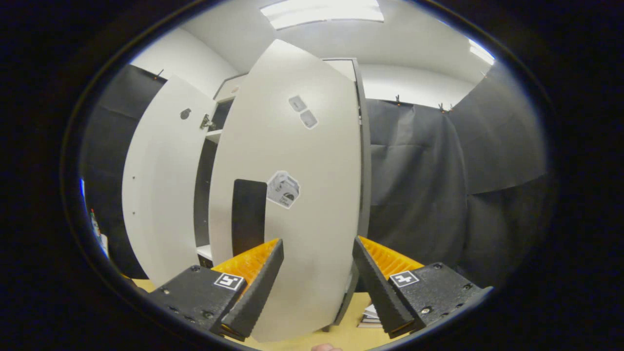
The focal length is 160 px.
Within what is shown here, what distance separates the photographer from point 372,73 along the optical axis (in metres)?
1.017

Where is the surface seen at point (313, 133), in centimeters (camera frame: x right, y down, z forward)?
(0.0, -9.4, 27.3)

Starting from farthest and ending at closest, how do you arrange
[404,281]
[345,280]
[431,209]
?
[431,209]
[345,280]
[404,281]

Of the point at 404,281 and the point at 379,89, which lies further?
the point at 379,89

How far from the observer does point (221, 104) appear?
0.461 metres

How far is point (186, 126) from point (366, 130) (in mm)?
509

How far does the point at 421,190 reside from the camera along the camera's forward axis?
0.719 m

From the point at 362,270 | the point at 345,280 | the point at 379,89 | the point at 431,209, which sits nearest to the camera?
the point at 362,270

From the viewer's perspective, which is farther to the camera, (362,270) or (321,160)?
(321,160)

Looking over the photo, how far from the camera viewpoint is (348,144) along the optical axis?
0.948 feet

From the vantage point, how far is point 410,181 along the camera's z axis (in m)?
0.742

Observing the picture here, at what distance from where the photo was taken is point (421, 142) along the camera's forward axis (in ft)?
2.499

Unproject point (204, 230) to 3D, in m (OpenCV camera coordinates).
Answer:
(-0.393, 0.208, 0.429)

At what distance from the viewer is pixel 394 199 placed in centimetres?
74.7

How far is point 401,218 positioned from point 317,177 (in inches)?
27.42

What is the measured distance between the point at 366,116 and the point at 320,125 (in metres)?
0.127

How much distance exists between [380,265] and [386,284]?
0.032 m

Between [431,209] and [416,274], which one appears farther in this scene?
[431,209]

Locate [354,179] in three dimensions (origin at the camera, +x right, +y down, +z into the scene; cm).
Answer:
(7.5, 0.1, 28.2)

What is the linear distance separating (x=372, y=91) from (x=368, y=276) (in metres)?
1.267

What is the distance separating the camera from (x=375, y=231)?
2.451 feet

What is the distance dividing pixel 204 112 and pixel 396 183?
36.78 inches

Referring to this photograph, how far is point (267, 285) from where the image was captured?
0.285 feet
